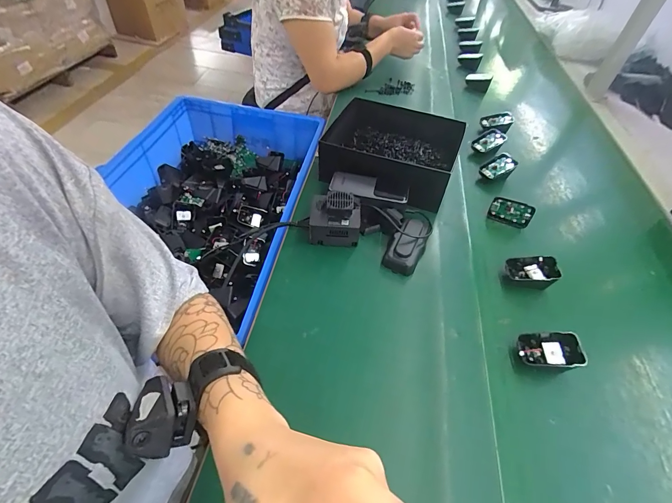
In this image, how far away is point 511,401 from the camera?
40.5 cm

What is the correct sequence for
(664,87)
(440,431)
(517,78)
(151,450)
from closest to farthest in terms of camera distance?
1. (151,450)
2. (440,431)
3. (664,87)
4. (517,78)

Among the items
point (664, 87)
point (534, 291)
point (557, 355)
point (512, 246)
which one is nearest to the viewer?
point (557, 355)

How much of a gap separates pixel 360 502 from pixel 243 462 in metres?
0.072

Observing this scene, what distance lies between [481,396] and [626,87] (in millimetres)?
1168

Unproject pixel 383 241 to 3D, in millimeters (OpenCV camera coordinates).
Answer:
(78, -17, 565)

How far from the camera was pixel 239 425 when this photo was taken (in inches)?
8.53

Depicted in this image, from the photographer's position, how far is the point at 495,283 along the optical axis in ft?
1.749

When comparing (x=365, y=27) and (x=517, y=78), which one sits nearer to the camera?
(x=365, y=27)

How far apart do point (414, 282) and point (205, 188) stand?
0.563 meters

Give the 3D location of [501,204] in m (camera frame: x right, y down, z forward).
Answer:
(0.290, -0.082, 0.602)

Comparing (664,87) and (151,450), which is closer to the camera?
(151,450)

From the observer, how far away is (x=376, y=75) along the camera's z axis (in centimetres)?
93.6

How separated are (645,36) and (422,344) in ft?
4.482

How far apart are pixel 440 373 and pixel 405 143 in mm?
436

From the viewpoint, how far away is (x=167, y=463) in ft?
1.054

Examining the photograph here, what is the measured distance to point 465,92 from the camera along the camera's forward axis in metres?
0.992

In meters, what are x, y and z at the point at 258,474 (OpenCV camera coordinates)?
(-0.042, 0.119, 0.183)

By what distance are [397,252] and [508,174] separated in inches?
13.57

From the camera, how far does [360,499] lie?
0.525ft

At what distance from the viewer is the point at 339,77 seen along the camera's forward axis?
35.74 inches

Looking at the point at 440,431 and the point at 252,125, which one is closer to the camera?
the point at 440,431

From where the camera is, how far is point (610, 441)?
0.387 m
